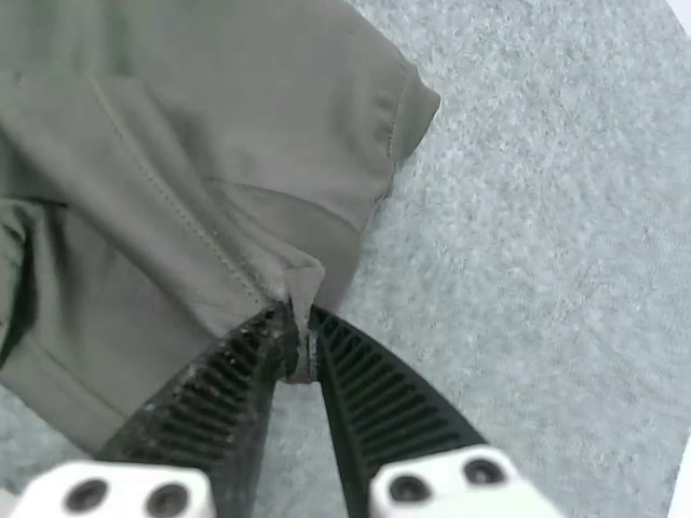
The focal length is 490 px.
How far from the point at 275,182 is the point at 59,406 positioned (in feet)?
0.377

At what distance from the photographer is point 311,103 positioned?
0.220m

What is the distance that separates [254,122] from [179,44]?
0.041 meters

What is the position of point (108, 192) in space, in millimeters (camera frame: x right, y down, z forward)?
(-77, -19, 164)

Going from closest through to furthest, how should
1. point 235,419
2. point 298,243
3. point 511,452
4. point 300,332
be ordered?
point 235,419 → point 300,332 → point 298,243 → point 511,452

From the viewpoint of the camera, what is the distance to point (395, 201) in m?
0.260

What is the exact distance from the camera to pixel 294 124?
0.709 ft

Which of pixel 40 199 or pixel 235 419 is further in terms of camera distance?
pixel 40 199

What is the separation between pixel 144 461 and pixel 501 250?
0.832ft

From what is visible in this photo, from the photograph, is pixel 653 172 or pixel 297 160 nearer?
pixel 297 160

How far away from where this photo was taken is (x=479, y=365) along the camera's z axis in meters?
0.287

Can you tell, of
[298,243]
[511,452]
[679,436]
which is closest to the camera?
[298,243]

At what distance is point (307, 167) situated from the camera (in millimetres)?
214

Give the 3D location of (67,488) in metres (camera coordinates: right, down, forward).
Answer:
(-0.040, 0.035, 0.072)

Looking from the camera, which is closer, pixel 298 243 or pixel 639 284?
pixel 298 243

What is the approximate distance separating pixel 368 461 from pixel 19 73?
0.574ft

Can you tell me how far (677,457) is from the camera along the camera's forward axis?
383 mm

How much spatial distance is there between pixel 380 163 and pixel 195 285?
0.110 m

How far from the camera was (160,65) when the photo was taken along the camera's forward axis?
195 millimetres

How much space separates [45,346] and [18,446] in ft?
0.129

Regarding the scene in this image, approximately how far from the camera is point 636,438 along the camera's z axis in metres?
0.356

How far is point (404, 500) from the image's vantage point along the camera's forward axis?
0.246 feet

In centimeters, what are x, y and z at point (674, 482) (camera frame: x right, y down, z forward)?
(26.2, 18.1, 38.0)
